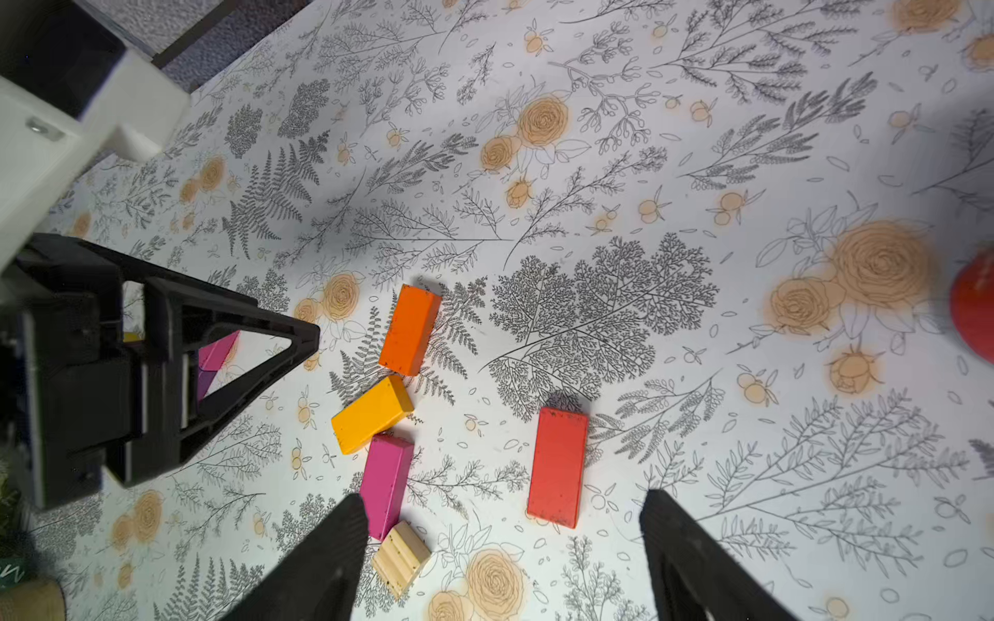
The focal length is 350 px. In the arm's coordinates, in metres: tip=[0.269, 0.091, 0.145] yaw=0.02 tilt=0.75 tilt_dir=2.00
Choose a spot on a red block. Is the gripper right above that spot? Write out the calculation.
Red block: pixel (560, 438)
Going straight down, the gripper lands at: (574, 448)
Gap right in the image ≈ -0.008 m
Gap up in the image ≈ 0.004 m
Image right, in the arm's axes = (cos(yaw), sin(yaw)) = (cos(0.02), sin(0.02)) = (1.000, 0.020)
Image up, in the arm's axes = (-sin(yaw), cos(yaw)) = (-0.020, 1.000)
Move = gap right * image right + gap up * image up = -0.008 * (1.000, 0.020) + 0.004 * (-0.020, 1.000) = (-0.008, 0.004) m
Goal = tip + move = (0.269, 0.091) + (-0.008, 0.004) = (0.261, 0.095) m
Distance to move = sqrt((-0.008)^2 + 0.004^2) = 0.009 m
Lined up (within 0.02 m)? 0.009 < 0.02, so yes
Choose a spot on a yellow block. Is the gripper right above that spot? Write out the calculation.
Yellow block: pixel (378, 410)
Going straight down, the gripper lands at: (574, 448)
Gap right in the image ≈ -0.143 m
Gap up in the image ≈ 0.017 m
Image right, in the arm's axes = (cos(yaw), sin(yaw)) = (cos(0.02), sin(0.02)) = (1.000, 0.020)
Image up, in the arm's axes = (-sin(yaw), cos(yaw)) = (-0.020, 1.000)
Move = gap right * image right + gap up * image up = -0.143 * (1.000, 0.020) + 0.017 * (-0.020, 1.000) = (-0.143, 0.014) m
Goal = tip + move = (0.269, 0.091) + (-0.143, 0.014) = (0.126, 0.105) m
Distance to move = sqrt((-0.143)^2 + 0.014^2) = 0.144 m
Lined up (within 0.02 m)? 0.144 >= 0.02, so no
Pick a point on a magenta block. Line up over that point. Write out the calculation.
Magenta block: pixel (391, 451)
Going straight down, the gripper lands at: (574, 448)
Gap right in the image ≈ -0.129 m
Gap up in the image ≈ -0.009 m
Image right, in the arm's axes = (cos(yaw), sin(yaw)) = (cos(0.02), sin(0.02)) = (1.000, 0.020)
Image up, in the arm's axes = (-sin(yaw), cos(yaw)) = (-0.020, 1.000)
Move = gap right * image right + gap up * image up = -0.129 * (1.000, 0.020) + (-0.009) * (-0.020, 1.000) = (-0.129, -0.012) m
Goal = tip + move = (0.269, 0.091) + (-0.129, -0.012) = (0.140, 0.079) m
Distance to move = sqrt((-0.129)^2 + (-0.012)^2) = 0.130 m
Lined up to begin with (within 0.02 m)? 0.130 >= 0.02, so no
